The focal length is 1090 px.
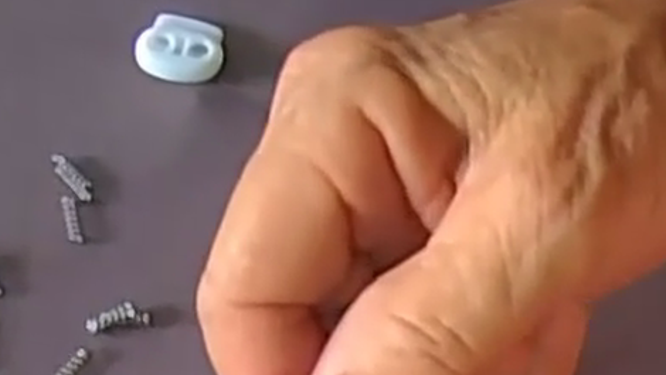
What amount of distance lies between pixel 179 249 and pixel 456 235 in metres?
0.105

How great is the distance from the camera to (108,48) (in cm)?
28.4

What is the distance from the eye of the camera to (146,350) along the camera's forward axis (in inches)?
9.84

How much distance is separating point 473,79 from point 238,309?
0.176 feet

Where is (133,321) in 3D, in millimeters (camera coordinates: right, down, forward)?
(-46, 31, 252)

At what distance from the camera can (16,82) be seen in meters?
0.278

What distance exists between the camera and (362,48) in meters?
0.182

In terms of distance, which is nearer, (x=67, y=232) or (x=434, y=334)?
(x=434, y=334)

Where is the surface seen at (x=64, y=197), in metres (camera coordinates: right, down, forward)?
(-0.065, 0.002, 0.263)

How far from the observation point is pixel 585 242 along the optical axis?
0.547 feet

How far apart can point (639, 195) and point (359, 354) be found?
50mm

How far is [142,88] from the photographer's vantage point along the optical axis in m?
0.277

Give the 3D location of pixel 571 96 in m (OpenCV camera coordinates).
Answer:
(0.038, -0.014, 0.176)

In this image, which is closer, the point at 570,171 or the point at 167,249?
the point at 570,171

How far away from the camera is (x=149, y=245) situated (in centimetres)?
26.2

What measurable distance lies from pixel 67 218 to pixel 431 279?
12.1cm

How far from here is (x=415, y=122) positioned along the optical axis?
18.0 centimetres

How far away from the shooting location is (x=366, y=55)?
18.1 cm

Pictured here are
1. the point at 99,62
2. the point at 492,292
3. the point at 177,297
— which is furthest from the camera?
the point at 99,62

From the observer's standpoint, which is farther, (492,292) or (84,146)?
(84,146)

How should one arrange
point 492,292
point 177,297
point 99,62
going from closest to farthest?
point 492,292
point 177,297
point 99,62

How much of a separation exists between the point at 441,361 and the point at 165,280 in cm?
10.5

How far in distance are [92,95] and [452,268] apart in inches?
5.47
